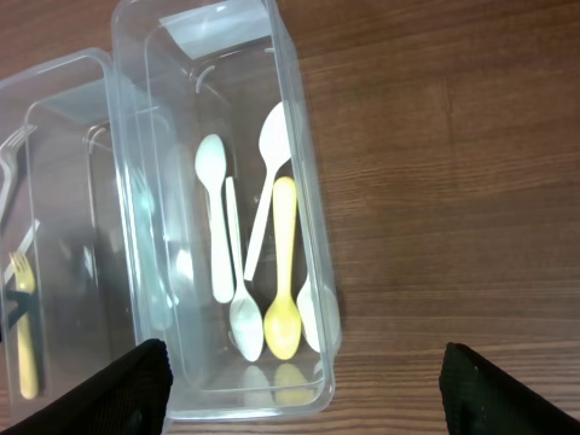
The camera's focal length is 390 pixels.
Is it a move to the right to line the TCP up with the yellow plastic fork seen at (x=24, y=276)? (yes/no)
No
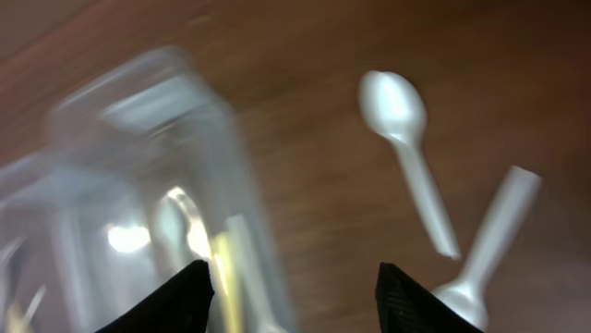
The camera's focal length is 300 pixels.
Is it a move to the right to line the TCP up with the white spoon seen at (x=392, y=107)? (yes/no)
Yes
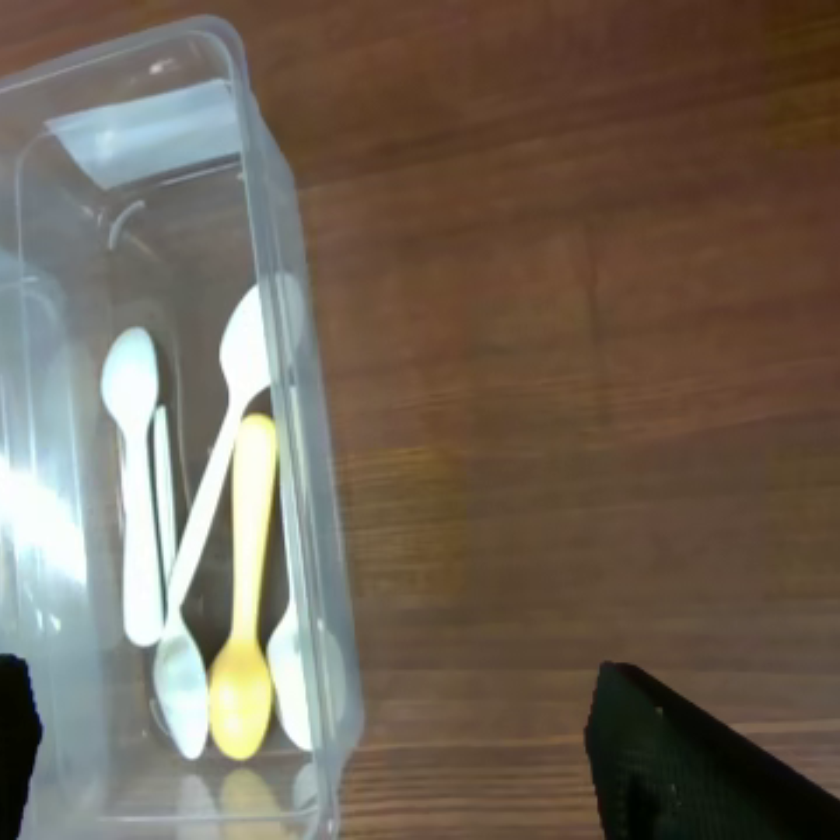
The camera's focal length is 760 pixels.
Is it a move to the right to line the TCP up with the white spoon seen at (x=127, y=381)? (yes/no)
No
